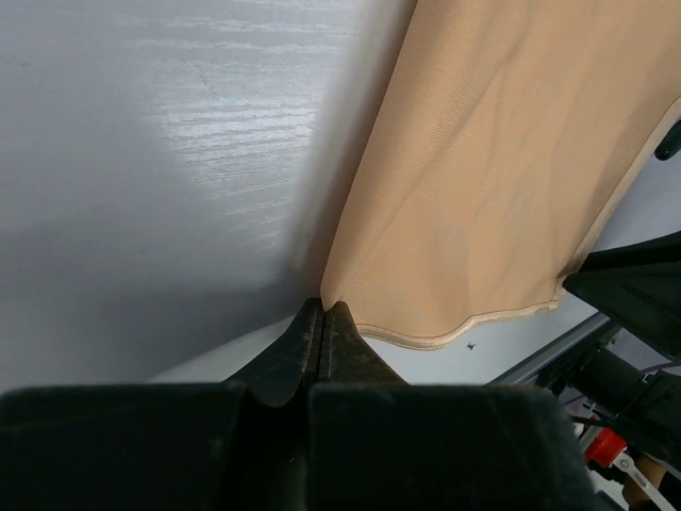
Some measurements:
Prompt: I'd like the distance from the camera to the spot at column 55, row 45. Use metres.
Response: 0.073m

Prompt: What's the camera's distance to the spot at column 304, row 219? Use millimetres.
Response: 130mm

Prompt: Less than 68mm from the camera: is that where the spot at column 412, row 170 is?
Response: nope

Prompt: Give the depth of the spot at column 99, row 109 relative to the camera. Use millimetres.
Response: 82mm

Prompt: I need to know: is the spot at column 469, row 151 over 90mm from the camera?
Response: yep

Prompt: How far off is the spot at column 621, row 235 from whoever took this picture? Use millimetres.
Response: 359mm

